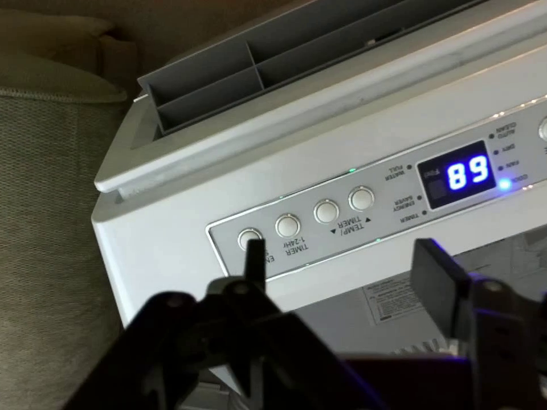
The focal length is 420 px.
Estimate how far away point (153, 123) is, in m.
0.331
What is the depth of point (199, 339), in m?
0.113
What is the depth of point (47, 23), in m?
0.756
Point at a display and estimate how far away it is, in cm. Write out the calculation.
Pixel: (457, 174)
Endpoints: (423, 187), (489, 163)
Apparent span = √((489 - 423)² + (187 - 163)²) = 70 px
Actual span ≈ 4.0 cm
Distance from the camera = focal length · actual span / apparent span = 420 · 4.0 / 70 = 24.0 cm
